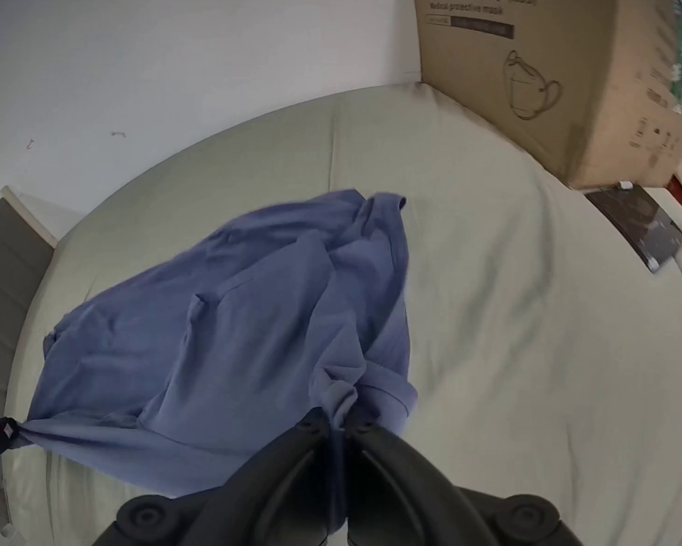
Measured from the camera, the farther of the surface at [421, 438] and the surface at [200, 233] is the surface at [200, 233].
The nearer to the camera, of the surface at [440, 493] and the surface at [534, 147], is the surface at [440, 493].
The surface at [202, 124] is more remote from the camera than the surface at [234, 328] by 0.42 m.
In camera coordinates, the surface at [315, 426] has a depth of 0.08 m.
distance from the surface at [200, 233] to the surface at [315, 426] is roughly 0.37 m
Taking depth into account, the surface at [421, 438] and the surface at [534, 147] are 0.49 m apart.
